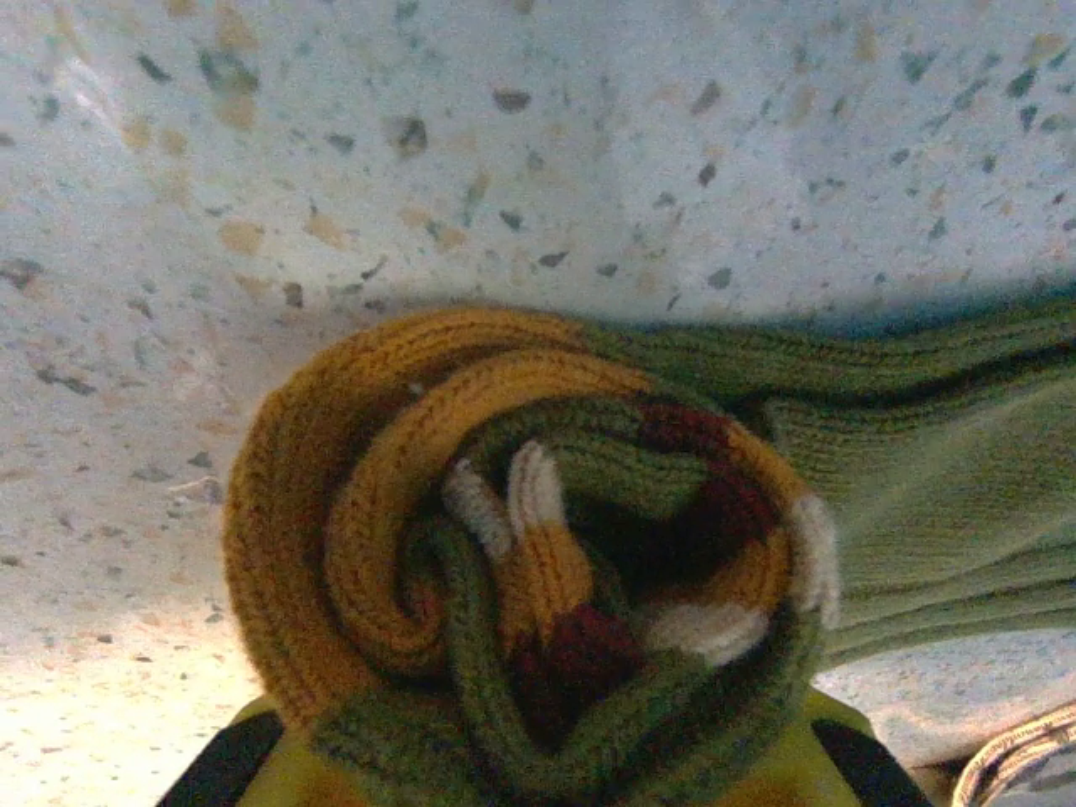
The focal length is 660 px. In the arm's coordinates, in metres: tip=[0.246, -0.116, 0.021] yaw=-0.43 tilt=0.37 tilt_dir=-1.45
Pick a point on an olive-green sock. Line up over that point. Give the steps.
Olive-green sock: at (538, 572)
Going straight down, the gripper lands at: (528, 552)
Gap right in the image ≈ -0.002 m
Gap up in the image ≈ 0.030 m (measured parallel to the ground, though from here the point appears below the landing spot)
Image right, in the arm's axes = (cos(yaw), sin(yaw)) = (cos(-0.43), sin(-0.43)) = (0.909, -0.417)
Image up, in the arm's axes = (-sin(yaw), cos(yaw)) = (0.417, 0.909)
Move = gap right × image right + gap up × image up = -0.002 × (0.909, -0.417) + 0.030 × (0.417, 0.909) = (0.011, 0.028) m
Target = tip + move = (0.246, -0.116) + (0.011, 0.028) = (0.257, -0.088) m
Distance to move = √(0.011² + 0.028²) = 0.030 m
Lined up to begin with (within 0.02 m)? 0.030 ≥ 0.02, so no
